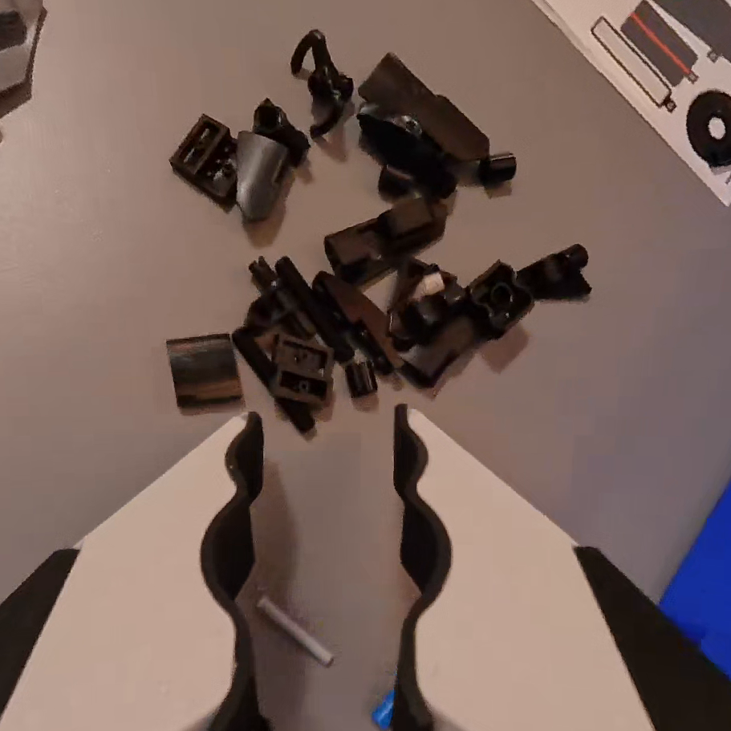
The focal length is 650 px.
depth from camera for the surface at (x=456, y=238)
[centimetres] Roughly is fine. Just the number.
20
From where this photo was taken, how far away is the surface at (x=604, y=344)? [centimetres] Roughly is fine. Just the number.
20
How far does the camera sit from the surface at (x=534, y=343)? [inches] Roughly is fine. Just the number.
8
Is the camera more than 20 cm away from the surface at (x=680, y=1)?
yes
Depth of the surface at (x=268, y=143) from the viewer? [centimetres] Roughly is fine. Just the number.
18
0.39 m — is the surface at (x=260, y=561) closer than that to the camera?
yes
